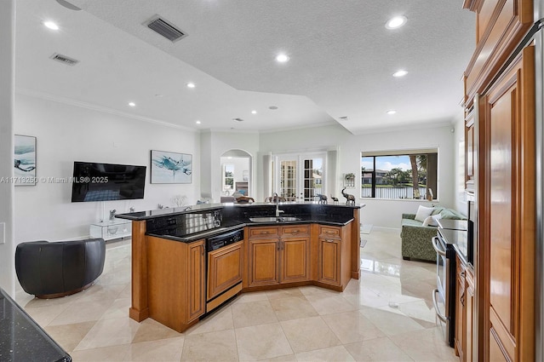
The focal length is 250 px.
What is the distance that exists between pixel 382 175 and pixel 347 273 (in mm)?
4487

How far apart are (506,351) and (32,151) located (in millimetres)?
6564

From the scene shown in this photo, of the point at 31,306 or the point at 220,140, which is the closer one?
the point at 31,306

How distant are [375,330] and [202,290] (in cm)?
171

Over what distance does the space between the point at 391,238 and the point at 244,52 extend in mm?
5366

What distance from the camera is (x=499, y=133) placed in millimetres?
1009

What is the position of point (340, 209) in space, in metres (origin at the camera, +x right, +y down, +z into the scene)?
(1.02, 0.42, 3.66)

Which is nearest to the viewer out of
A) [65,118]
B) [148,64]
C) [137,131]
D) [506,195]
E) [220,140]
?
[506,195]

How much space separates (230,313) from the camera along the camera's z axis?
2641mm

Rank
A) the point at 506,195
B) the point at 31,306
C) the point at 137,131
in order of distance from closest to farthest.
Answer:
the point at 506,195
the point at 31,306
the point at 137,131

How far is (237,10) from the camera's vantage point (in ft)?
6.40

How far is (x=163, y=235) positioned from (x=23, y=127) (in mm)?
4304

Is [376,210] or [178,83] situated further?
[376,210]

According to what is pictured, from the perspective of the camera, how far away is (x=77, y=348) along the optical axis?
2078mm

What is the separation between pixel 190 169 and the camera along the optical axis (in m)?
7.71

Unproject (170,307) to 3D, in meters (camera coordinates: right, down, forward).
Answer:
(-0.98, 1.21, 2.36)

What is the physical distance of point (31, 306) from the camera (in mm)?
2768

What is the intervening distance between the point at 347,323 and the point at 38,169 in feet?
19.3

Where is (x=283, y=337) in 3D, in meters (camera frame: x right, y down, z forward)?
(0.10, 1.42, 2.23)

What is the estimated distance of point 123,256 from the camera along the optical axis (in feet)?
15.0

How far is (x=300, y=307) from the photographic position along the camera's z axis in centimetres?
275

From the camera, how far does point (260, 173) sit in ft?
27.3

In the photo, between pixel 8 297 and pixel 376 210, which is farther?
pixel 376 210
